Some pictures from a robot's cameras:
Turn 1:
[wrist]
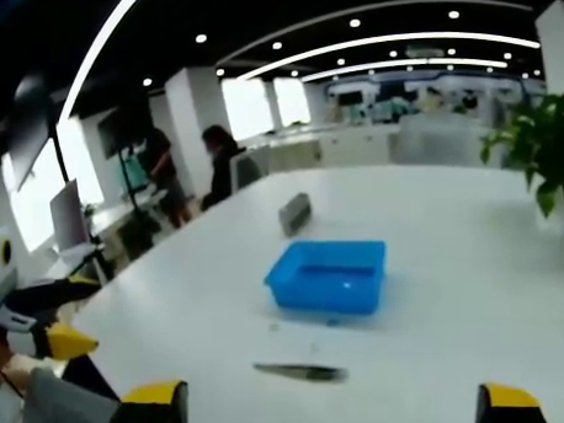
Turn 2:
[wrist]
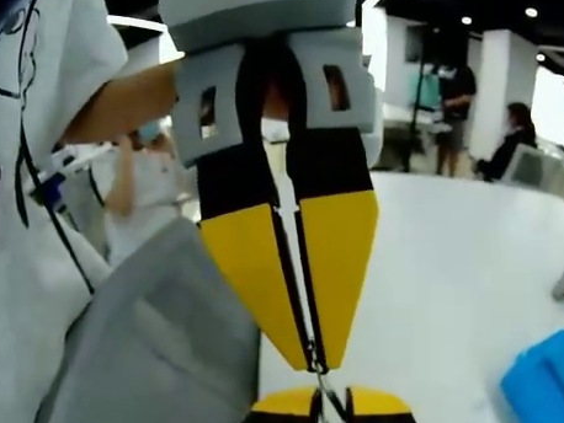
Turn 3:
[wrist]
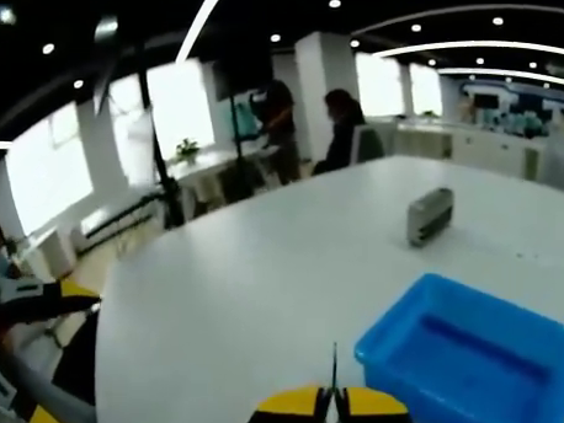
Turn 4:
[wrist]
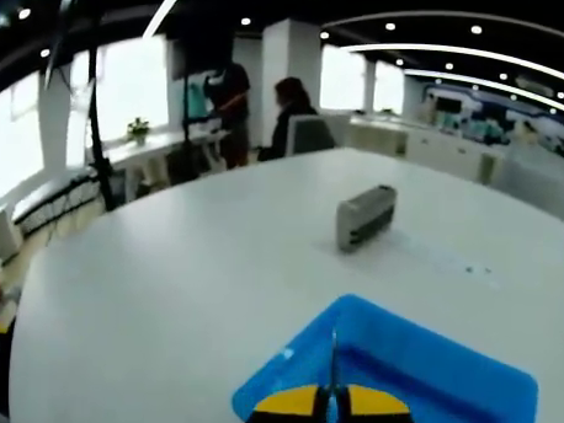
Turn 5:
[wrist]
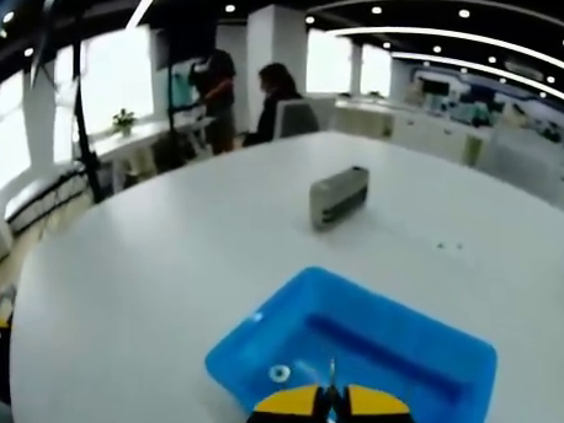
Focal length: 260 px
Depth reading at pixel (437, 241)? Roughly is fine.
About 0.3 metres
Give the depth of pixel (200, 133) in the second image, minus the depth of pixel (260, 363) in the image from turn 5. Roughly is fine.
-0.1 metres
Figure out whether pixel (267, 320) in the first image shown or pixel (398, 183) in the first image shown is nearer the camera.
Pixel (267, 320) in the first image shown
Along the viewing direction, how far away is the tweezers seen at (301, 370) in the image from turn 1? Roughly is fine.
About 0.3 metres
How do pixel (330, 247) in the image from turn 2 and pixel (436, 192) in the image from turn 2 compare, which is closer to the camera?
Pixel (330, 247) in the image from turn 2
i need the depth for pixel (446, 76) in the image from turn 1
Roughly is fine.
About 4.3 metres
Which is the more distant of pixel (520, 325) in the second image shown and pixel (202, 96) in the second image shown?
Pixel (520, 325) in the second image shown
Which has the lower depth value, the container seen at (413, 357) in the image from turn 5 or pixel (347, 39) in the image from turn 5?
The container seen at (413, 357) in the image from turn 5
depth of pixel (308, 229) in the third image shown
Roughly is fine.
About 0.5 metres
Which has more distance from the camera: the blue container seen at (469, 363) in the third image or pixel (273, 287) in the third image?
Pixel (273, 287) in the third image
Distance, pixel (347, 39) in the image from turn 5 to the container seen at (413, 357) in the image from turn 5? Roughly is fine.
About 6.3 metres
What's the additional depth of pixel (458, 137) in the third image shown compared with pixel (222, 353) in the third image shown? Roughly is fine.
About 1.9 metres
